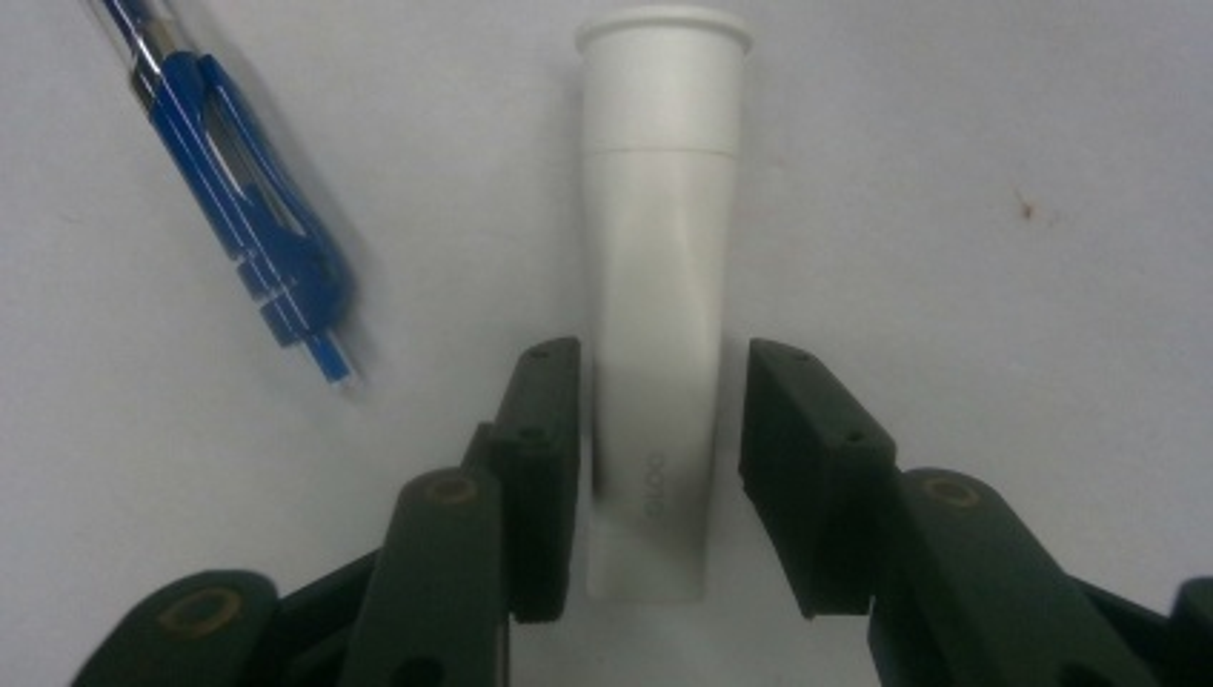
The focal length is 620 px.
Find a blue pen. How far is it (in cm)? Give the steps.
Pixel: (267, 224)
Endpoints: (199, 200), (276, 156)
Span in the image = sqrt((276 - 199)**2 + (200 - 156)**2) = 89 px
True span ~ 1.4 cm
Depth = focal length * true span / span in the image = 620 * 1.4 / 89 = 9.8 cm
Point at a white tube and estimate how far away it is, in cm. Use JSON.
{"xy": [662, 52], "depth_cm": 8.6}
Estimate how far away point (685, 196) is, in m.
0.08
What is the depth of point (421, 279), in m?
0.12
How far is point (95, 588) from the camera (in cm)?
12.7
